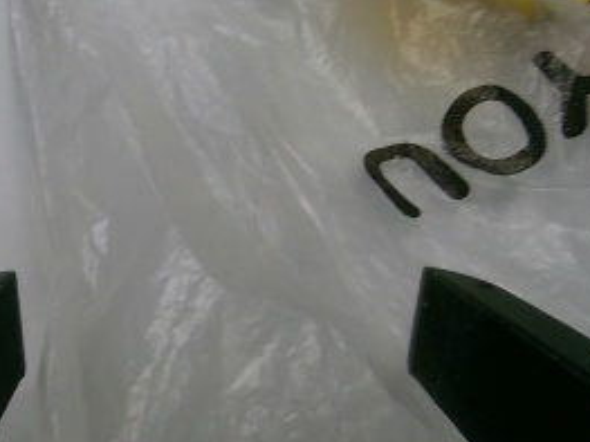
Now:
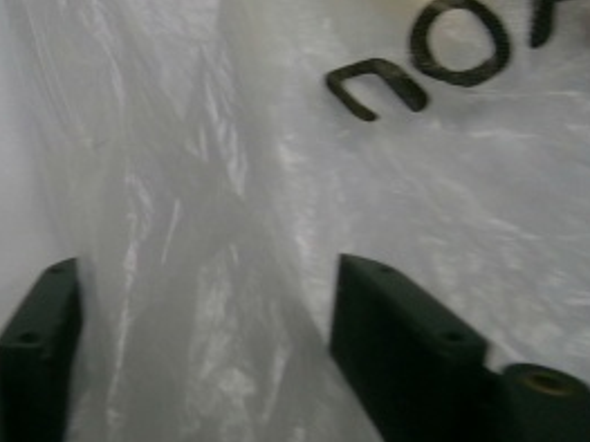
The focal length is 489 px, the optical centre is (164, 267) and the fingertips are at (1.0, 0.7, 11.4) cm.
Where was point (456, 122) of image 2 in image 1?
[497, 214]
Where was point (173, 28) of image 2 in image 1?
[199, 117]
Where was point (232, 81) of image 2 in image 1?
[261, 173]
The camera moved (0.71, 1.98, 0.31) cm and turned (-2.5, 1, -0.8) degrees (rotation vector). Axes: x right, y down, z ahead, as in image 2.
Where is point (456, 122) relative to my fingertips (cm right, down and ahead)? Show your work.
Same point in image 1: (497, 214)
Lens distortion: small
Without the rotation = (497, 214) rotated by (2.5, -1, 0.8) degrees = (487, 198)
Parallax in y = 198 - 122 = 76 px
Pixels from centre = 198 - 267 = -69 px
Depth = (focal length · move down - pixels from centre · move ahead) / parallax = (489 · 1.98 - (-69) · 0.31) / 76 = (968.22 - (-21.39)) / 76 = 989.61 / 76 = 13.0 cm
Right of the camera = (x - centre x) · depth / focal length = (456 - 164) · 13.0 / 489 = 7.8 cm
Down from the camera = (y - centre y) · depth / focal length = (122 - 267) · 13.0 / 489 = -3.9 cm
Offset = (right, down, depth) - fingertips = (7.8, -3.9, 13.0) - (1.0, 0.7, 11.4) = (6.8, -4.6, 1.6) cm
If I closed now, would that point be between the fingertips? no
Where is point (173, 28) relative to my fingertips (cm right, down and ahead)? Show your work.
Same point in image 1: (199, 117)
Lens distortion: small
Without the rotation = (199, 117) rotated by (2.5, -1, 0.8) degrees = (193, 94)
Parallax in y = 94 - 28 = 66 px
Pixels from centre = 94 - 267 = -173 px
Depth = (focal length · move down - pixels from centre · move ahead) / parallax = (489 · 1.98 - (-173) · 0.31) / 66 = (968.22 - (-53.63)) / 66 = 1021.85 / 66 = 15.5 cm
Right of the camera = (x - centre x) · depth / focal length = (173 - 164) · 15.5 / 489 = 0.3 cm
Down from the camera = (y - centre y) · depth / focal length = (28 - 267) · 15.5 / 489 = -7.6 cm
Offset = (right, down, depth) - fingertips = (0.3, -7.6, 15.5) - (1.0, 0.7, 11.4) = (-0.7, -8.3, 4.1) cm
If I closed now, would that point be between the fingertips? no
